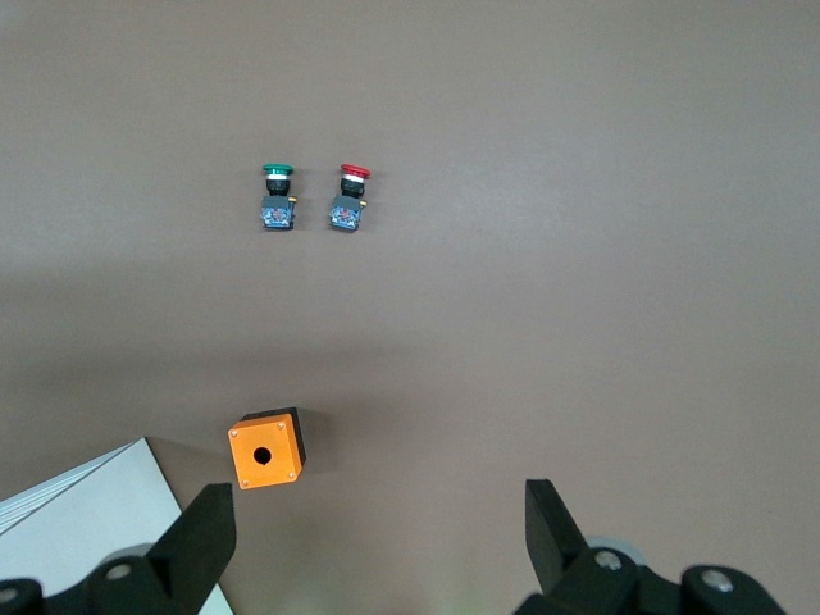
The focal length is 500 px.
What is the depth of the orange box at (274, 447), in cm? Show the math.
True span ≈ 8.7 cm
Opposite edges: (232, 455), (303, 442)
Apparent span = √((303 − 232)² + (455 − 442)²) = 72 px
Distance from the camera = focal length × true span / apparent span = 500 × 8.7 / 72 = 60.4 cm
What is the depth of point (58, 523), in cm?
47.6
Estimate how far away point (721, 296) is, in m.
0.652
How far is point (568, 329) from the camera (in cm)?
65.7
